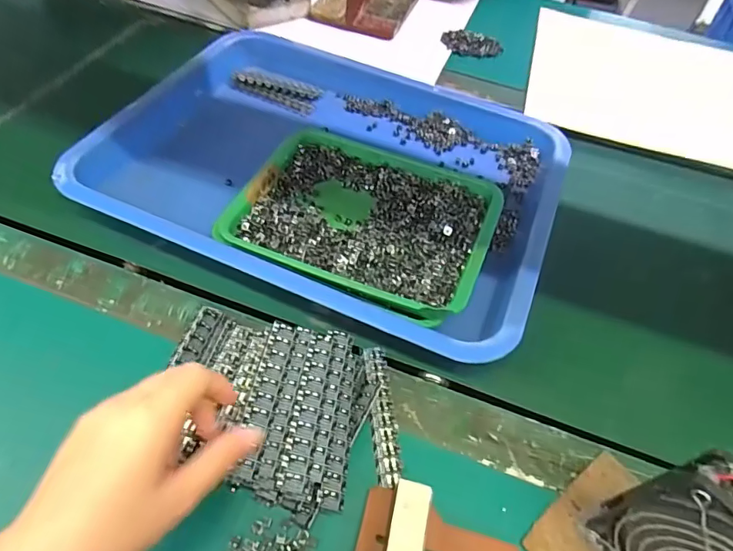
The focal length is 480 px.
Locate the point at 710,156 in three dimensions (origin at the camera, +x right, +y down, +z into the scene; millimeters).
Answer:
(432, -150, 618)

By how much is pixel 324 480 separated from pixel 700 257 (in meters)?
0.426

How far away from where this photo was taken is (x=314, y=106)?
1.923ft

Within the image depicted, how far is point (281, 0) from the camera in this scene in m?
0.679

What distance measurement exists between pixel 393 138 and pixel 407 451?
362 millimetres

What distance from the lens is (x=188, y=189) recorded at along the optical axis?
487 millimetres

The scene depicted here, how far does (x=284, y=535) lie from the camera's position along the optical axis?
295 mm

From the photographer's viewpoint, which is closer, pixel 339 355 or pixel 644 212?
pixel 339 355

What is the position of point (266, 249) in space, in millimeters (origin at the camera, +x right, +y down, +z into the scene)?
(-83, -22, 398)

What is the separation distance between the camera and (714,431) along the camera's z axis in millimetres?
389

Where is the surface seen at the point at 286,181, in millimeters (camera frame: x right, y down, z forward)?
(-77, -90, 463)

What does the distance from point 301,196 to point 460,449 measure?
0.263 m

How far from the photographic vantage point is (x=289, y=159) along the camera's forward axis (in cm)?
47.4

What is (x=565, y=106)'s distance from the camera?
2.233 ft

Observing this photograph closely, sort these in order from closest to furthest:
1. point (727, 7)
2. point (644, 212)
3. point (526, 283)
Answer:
point (526, 283) < point (644, 212) < point (727, 7)

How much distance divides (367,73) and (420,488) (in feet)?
1.602

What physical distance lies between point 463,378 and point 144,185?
35.2cm

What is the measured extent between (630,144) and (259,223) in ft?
1.681

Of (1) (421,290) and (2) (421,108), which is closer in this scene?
(1) (421,290)

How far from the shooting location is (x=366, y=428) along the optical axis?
0.344m

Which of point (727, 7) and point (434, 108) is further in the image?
point (727, 7)

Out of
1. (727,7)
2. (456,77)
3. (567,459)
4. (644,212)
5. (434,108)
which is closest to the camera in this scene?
(567,459)

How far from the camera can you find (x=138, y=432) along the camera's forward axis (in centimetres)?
22.5
